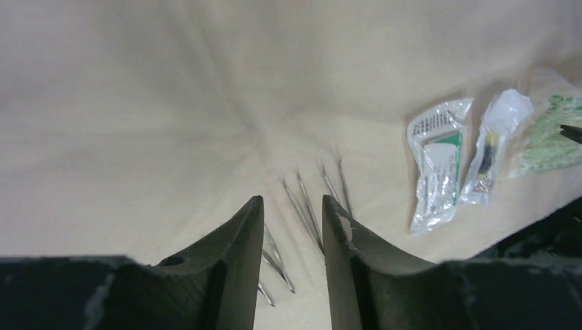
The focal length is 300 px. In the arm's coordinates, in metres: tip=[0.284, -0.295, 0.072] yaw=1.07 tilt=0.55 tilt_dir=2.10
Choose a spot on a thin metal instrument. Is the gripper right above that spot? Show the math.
Thin metal instrument: pixel (268, 297)
Spot straight below the gripper: (268, 162)
Offset right in the image ≈ -0.004 m
Offset up in the image ≈ -0.130 m
Image right, in the arm's axes = (cos(yaw), sin(yaw)) = (cos(1.07), sin(1.07)) = (0.480, 0.877)
Image up, in the arm's axes = (-sin(yaw), cos(yaw)) = (-0.877, 0.480)
Move = offset right × image right + offset up × image up = -0.004 × (0.480, 0.877) + (-0.130) × (-0.877, 0.480) = (0.112, -0.066) m
New position = tip + move = (0.284, -0.295) + (0.112, -0.066) = (0.396, -0.361) m
Distance to move = √(0.112² + (-0.066)²) = 0.130 m
Lined up (within 0.02 m)? 0.130 ≥ 0.02, so no
